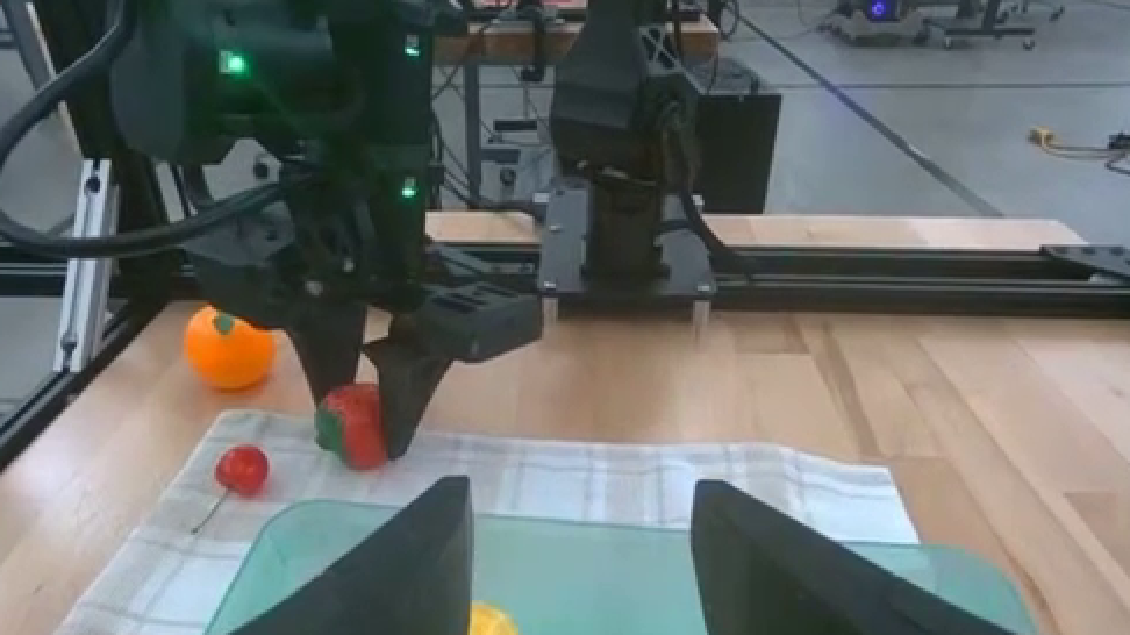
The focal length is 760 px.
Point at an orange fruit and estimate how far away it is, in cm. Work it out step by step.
Location: (226, 347)
Endpoints: (185, 335), (268, 372)
Size in pixels = √((268 − 185)² + (372 − 335)²) = 91 px
Real size ≈ 5.2 cm
Distance = focal length × real size / size in pixels = 760 × 5.2 / 91 = 43.4 cm
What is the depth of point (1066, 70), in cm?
427.3
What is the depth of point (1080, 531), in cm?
35.7
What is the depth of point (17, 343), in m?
2.249
